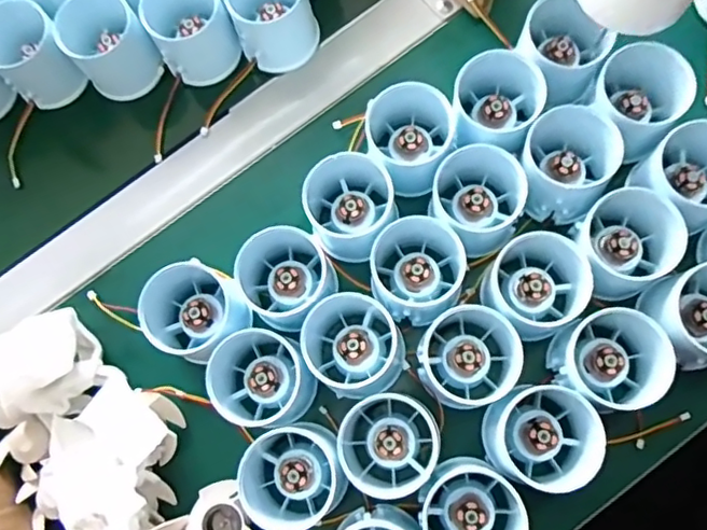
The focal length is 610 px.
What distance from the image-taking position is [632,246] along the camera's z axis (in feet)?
1.13

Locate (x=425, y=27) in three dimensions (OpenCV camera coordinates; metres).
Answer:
(0.050, -0.165, 0.424)

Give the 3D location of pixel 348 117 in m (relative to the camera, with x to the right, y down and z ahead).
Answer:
(-0.003, -0.097, 0.405)

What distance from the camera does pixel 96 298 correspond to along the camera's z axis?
1.304 ft

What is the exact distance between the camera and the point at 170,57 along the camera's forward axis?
41.4 centimetres

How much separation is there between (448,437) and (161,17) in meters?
0.33

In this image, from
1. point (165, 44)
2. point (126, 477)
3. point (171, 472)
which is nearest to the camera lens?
point (126, 477)

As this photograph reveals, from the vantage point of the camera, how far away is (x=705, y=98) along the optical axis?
0.39m

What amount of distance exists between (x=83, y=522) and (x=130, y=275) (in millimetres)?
156

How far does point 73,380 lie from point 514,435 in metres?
0.26

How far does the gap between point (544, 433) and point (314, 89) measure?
27.4 cm

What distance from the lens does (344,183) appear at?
1.262 ft

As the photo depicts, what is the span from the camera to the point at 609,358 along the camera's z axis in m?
0.33

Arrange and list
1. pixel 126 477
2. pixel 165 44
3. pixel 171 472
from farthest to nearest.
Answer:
1. pixel 165 44
2. pixel 171 472
3. pixel 126 477

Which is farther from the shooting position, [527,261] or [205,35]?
[205,35]

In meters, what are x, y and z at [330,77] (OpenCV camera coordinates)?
(-0.016, -0.133, 0.433)

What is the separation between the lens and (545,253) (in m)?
0.37

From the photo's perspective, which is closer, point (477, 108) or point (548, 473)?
point (548, 473)

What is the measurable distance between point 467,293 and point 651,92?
169 mm

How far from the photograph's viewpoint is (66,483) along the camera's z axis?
1.102ft

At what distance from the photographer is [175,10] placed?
1.386 feet

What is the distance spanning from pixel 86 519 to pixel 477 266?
26.0 cm
